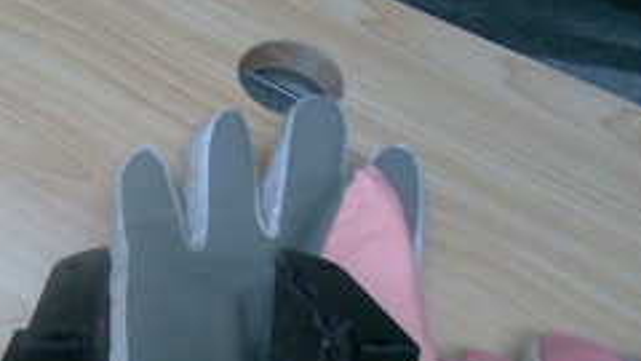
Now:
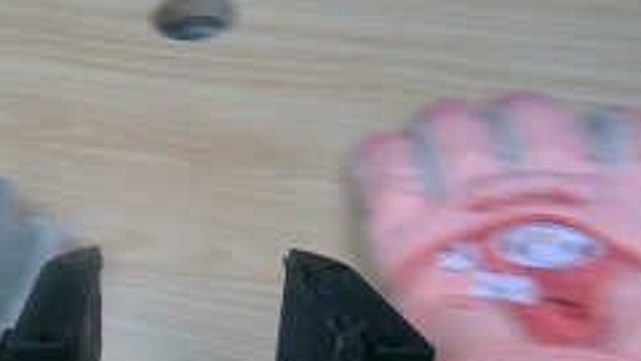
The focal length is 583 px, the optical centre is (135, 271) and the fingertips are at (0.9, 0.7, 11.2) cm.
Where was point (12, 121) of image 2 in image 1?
[22, 147]
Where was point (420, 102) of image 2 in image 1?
[539, 315]
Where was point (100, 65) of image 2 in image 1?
[154, 105]
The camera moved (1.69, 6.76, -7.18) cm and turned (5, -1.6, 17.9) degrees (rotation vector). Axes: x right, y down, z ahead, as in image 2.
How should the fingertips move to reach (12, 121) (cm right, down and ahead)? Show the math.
Match in image 1: (22, 147)
Lens distortion: small
Corrected for the turn = (22, 147) rotated by (-5, 1.6, -17.9) degrees = (16, 236)
Shift in y = 236 - 121 = 115 px
Pixels from centre = 236 - 271 = -35 px
Depth = (focal length * move down - pixels from centre * move ahead) / shift = (583 * 6.76 - (-35) * (-7.18)) / 115 = (3941.08 - 251.3) / 115 = 3689.78 / 115 = 32.1 cm
Right of the camera = (x - centre x) * depth / focal length = (12 - 135) * 32.1 / 583 = -6.8 cm
Down from the camera = (y - centre y) * depth / focal length = (121 - 271) * 32.1 / 583 = -8.3 cm
Offset = (right, down, depth) - fingertips = (-6.8, -8.3, 32.1) - (0.9, 0.7, 11.2) = (-7.7, -9.0, 20.9) cm
Is that point where the fingertips would close? no
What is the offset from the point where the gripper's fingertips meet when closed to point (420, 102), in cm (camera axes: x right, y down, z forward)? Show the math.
Match in image 1: (539, 315)
Lens distortion: small
Corrected for the turn = (539, 315) rotated by (-5, 1.6, -17.9) degrees = (565, 235)
Shift in x = 565 - 420 = 145 px
Pixels from centre = 565 - 135 = 430 px
Depth = (focal length * move right - pixels from centre * move ahead) / shift = (583 * 1.69 - 430 * (-7.18)) / 145 = (985.27 - (-3087.4)) / 145 = 4072.67 / 145 = 28.1 cm
Right of the camera ~ 13.9 cm
Down from the camera ~ -8.2 cm
Offset = (right, down, depth) - fingertips = (13.9, -8.2, 28.1) - (0.9, 0.7, 11.2) = (13.0, -8.9, 16.9) cm
Is that point where the fingertips would close? no
